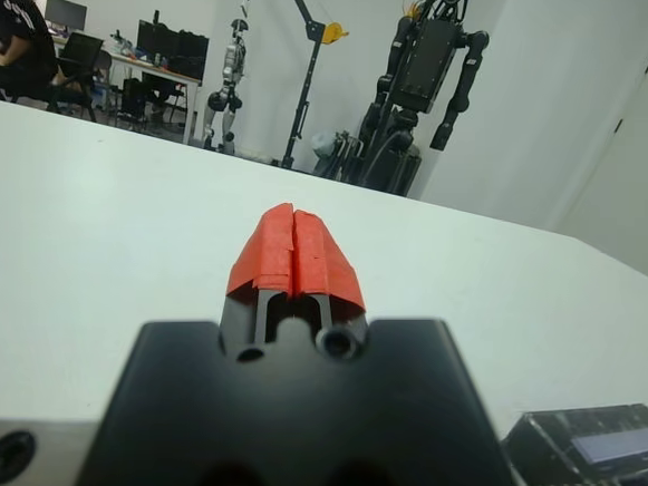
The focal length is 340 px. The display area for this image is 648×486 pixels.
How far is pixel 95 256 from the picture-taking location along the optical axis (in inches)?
8.33

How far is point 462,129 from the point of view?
263.9 centimetres

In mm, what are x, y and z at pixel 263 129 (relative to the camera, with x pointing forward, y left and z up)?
(2801, 507, 952)

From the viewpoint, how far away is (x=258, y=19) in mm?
2503

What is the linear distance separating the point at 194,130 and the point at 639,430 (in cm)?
310.9

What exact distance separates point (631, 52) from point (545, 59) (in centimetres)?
61.9

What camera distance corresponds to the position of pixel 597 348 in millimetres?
348

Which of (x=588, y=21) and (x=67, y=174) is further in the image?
(x=588, y=21)

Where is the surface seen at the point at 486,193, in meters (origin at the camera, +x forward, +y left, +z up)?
(2.835, -1.302, 0.398)

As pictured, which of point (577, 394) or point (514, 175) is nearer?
point (577, 394)

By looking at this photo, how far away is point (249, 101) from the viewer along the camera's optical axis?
8.913 feet

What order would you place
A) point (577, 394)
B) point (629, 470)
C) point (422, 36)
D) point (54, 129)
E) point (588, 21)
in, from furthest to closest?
point (588, 21) > point (422, 36) > point (54, 129) > point (577, 394) > point (629, 470)

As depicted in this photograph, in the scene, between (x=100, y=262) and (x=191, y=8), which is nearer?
(x=100, y=262)

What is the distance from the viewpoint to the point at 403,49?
1.827m

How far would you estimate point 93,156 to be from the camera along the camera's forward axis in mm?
387

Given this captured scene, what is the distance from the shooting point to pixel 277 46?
2.582 metres

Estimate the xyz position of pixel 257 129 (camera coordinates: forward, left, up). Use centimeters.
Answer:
(279.8, 56.4, 95.3)

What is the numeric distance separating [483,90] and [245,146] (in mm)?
1857

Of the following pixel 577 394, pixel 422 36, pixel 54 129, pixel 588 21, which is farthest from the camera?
pixel 588 21

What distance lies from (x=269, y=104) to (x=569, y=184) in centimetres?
247.1

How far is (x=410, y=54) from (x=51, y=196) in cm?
189.4

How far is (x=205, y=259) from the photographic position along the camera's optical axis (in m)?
0.258

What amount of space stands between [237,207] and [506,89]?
9.157 feet
